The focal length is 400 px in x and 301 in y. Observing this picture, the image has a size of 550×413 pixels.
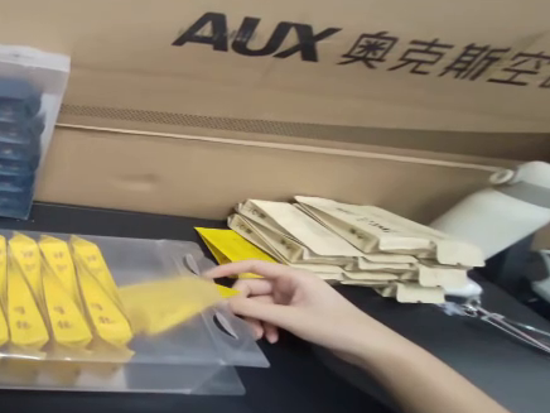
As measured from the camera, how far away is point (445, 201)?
67.2 centimetres

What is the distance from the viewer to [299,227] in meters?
0.507

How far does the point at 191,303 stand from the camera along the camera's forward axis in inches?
12.73

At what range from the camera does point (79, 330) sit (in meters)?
0.227

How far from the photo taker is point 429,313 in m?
0.556

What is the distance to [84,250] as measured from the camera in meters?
0.297

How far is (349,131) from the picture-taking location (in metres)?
0.511

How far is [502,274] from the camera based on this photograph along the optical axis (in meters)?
0.707

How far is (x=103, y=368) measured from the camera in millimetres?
245

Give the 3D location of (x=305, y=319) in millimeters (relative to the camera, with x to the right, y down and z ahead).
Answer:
(21, 112, 356)
